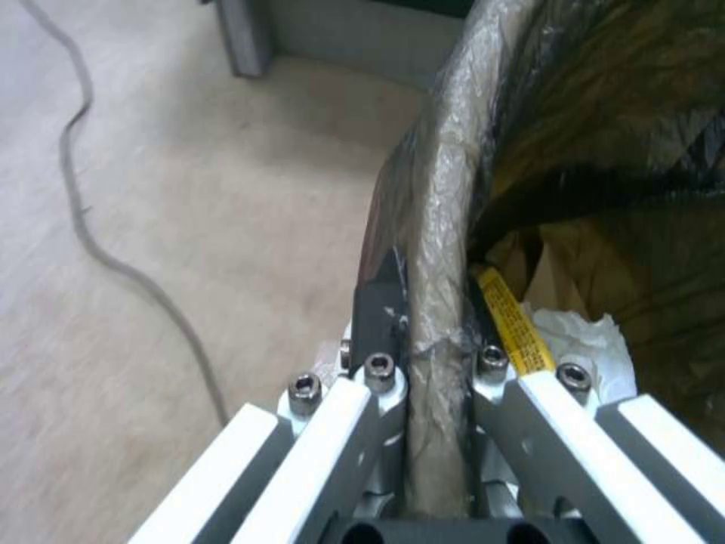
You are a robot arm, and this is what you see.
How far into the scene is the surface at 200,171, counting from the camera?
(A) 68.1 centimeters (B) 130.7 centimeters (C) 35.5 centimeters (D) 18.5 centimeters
A
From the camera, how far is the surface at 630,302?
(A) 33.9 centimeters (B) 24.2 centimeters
B
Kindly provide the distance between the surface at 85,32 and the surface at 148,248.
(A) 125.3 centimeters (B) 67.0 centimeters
B
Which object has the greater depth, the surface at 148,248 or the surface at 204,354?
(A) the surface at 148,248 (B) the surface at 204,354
A
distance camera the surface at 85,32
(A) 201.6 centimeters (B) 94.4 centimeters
B
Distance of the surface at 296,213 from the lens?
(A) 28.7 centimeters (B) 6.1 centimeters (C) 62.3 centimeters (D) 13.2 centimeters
C
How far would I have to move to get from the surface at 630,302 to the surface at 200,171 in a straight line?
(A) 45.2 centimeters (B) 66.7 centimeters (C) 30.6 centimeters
B
